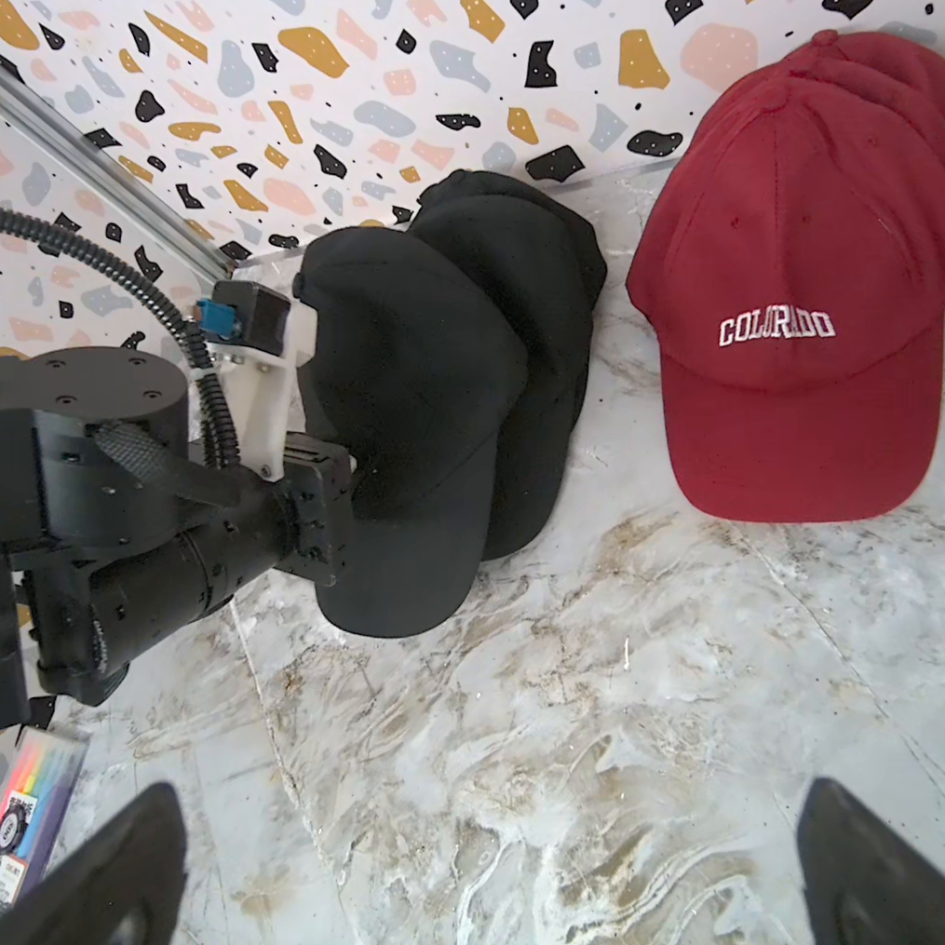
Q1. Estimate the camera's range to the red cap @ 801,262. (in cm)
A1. Roughly 36.4 centimeters from the viewpoint.

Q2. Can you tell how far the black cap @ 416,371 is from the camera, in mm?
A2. I'd say 416 millimeters.

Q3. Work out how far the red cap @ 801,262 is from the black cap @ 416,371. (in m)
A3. roughly 0.242 meters

